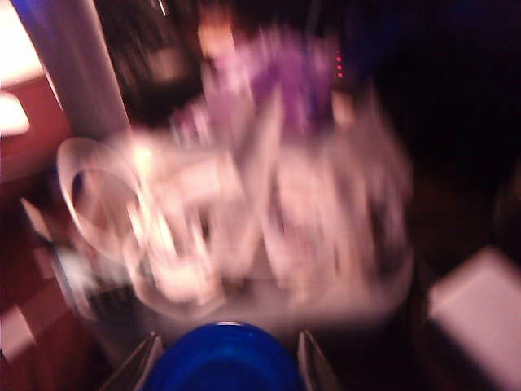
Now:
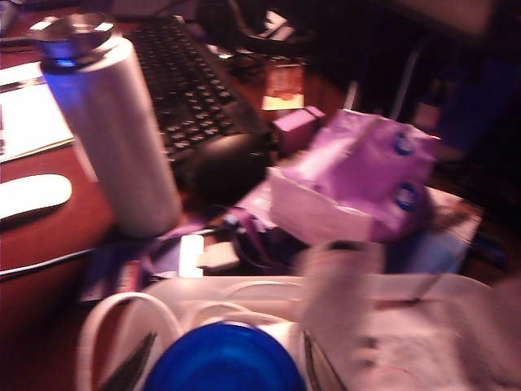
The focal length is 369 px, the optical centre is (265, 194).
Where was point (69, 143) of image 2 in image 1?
[22, 86]
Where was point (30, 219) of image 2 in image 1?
out of view
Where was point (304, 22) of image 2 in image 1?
out of view
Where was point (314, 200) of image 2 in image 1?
[240, 106]
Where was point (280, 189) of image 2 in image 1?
[214, 102]
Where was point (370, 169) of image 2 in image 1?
[283, 86]
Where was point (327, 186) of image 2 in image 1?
[249, 94]
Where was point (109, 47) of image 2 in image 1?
out of view
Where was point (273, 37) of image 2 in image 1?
out of view
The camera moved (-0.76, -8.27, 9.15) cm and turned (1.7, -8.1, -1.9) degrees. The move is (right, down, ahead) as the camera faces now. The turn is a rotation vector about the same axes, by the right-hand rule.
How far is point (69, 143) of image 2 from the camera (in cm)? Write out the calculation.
Match in image 1: (22, 86)
Lens distortion: small
Without the rotation = (22, 86) rotated by (-1.7, 8.1, 1.9) degrees = (96, 99)
Shift in y = 99 - 143 = -44 px
Pixels from centre = 99 - 194 = -95 px
Depth = (focal length * move down - pixels from centre * move ahead) / shift = (369 * (-8.27) - (-95) * 9.15) / (-44) = (-3051.63 - (-869.25)) / (-44) = -2182.38 / (-44) = 49.6 cm
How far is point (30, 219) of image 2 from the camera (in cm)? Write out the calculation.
Match in image 1: out of view, so can't triangulate
Estimated depth ≈ 40.9 cm
